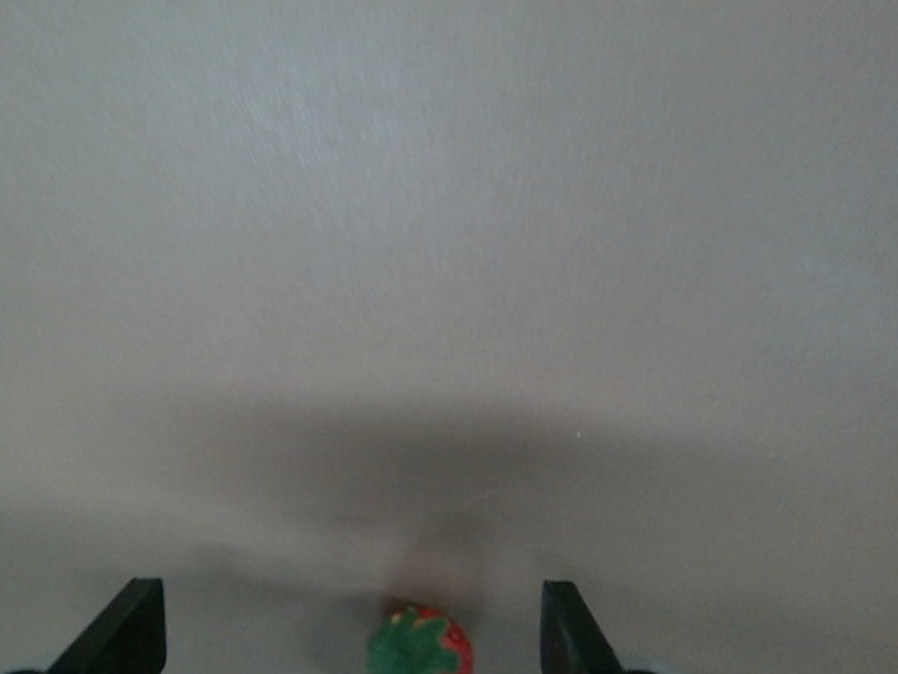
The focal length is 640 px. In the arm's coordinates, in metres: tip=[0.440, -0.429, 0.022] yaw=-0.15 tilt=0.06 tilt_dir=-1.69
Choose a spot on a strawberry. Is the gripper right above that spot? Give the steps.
Strawberry: pixel (420, 655)
Where the gripper would land: (361, 541)
Gap right in the image: about 0.017 m
Gap up in the image: about -0.024 m
Image right, in the arm's axes = (cos(yaw), sin(yaw)) = (cos(-0.15), sin(-0.15)) = (0.989, -0.149)
Image up, in the arm's axes = (-sin(yaw), cos(yaw)) = (0.149, 0.989)
Move = gap right * image right + gap up * image up = 0.017 * (0.989, -0.149) + (-0.024) * (0.149, 0.989) = (0.013, -0.026) m
Goal = tip + move = (0.440, -0.429) + (0.013, -0.026) = (0.453, -0.455) m
Length of the move = sqrt(0.013^2 + (-0.026)^2) = 0.029 m
Lined up (within 0.02 m)? 0.029 >= 0.02, so no
